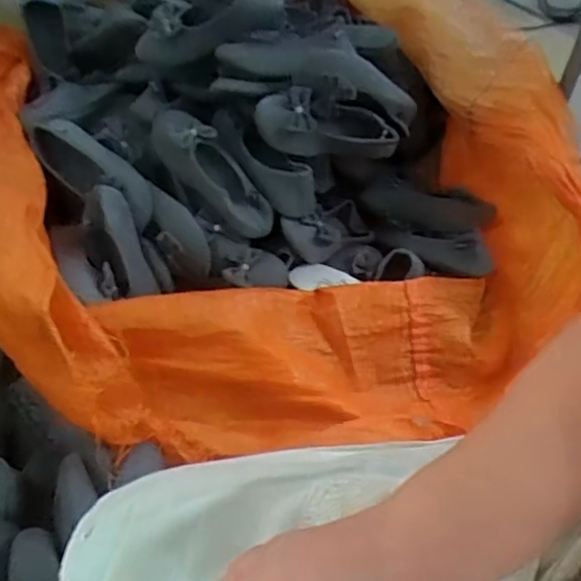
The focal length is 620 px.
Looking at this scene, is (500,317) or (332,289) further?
(500,317)

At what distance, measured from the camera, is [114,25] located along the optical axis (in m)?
1.260

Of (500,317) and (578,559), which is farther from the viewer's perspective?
(500,317)

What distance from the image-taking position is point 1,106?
1132 mm

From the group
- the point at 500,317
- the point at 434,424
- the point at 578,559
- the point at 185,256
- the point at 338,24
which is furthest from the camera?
the point at 338,24

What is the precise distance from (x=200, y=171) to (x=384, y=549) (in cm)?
78.9

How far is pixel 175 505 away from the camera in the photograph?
358 millimetres

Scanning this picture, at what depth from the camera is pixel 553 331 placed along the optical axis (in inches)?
39.35

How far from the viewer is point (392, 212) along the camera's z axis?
1.131 meters

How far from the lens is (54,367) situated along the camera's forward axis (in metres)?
0.680

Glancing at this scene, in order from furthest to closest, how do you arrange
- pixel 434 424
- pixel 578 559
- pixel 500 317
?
pixel 500 317 > pixel 434 424 > pixel 578 559

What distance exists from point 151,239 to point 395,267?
1.264 feet

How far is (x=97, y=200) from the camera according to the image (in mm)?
907

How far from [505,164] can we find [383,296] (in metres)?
0.369

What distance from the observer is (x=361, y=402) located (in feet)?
2.773

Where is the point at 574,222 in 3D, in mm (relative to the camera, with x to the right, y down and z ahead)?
(446, -107, 969)

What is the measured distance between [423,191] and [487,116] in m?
0.172

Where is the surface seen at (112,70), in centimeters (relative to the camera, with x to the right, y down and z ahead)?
(-38.2, -47.3, 132.7)

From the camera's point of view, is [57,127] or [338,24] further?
[338,24]

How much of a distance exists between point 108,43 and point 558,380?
125.0 centimetres

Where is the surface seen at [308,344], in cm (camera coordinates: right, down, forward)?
(2.5, 7.6, 86.6)

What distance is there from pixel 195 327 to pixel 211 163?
29.8cm

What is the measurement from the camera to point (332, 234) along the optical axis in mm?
995
